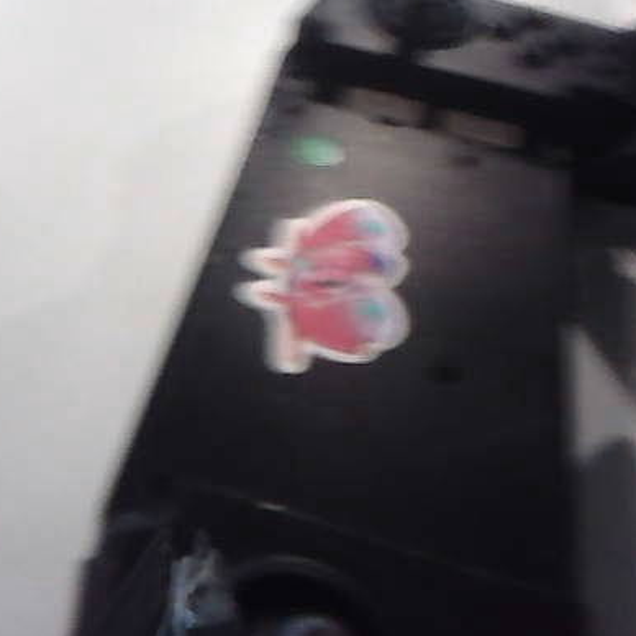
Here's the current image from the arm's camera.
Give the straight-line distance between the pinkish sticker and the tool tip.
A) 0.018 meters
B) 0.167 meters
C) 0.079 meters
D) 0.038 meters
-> C
